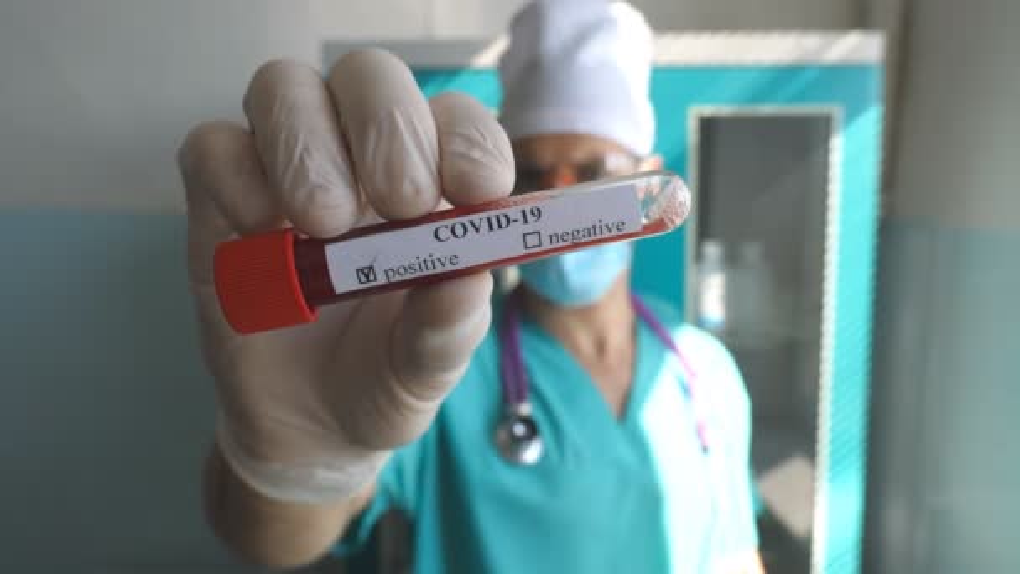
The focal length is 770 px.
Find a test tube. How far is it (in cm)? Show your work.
Location: (435, 245)
Edge pixels: (217, 292), (690, 195)
Size in the image = √((690 - 217)² + (292 - 195)²) = 483 px
Actual size ≈ 10.1 cm
Distance from the camera = focal length · actual size / size in the image = 770 · 10.1 / 483 = 16.1 cm
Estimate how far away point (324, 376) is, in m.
0.236
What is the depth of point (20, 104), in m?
0.183
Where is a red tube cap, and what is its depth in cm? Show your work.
Location: (260, 282)
Edge pixels: (240, 239), (277, 328)
Size in the image = √((277 - 240)² + (328 - 239)²) = 96 px
Actual size ≈ 2.0 cm
Distance from the camera = focal length · actual size / size in the image = 770 · 2.0 / 96 = 16.0 cm
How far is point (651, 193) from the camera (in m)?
0.163
